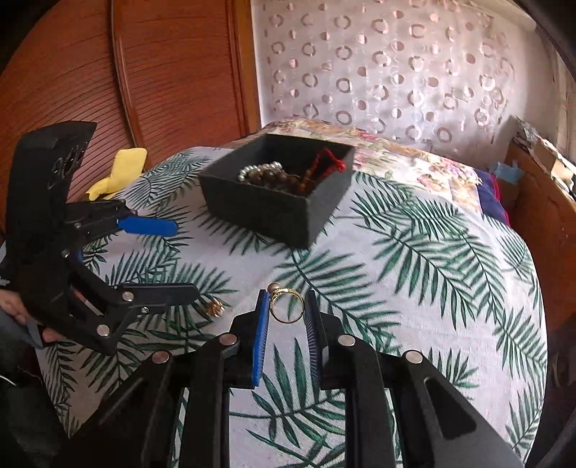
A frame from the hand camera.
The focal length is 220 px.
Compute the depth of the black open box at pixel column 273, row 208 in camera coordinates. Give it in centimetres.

18.3 centimetres

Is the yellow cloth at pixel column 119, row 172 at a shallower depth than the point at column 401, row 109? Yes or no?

Yes

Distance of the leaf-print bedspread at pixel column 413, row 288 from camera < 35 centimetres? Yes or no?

Yes

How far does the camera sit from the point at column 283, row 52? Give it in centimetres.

152.1 centimetres

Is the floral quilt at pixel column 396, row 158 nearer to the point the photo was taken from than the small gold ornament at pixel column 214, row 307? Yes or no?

No

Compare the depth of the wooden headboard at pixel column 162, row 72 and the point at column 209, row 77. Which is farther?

The point at column 209, row 77

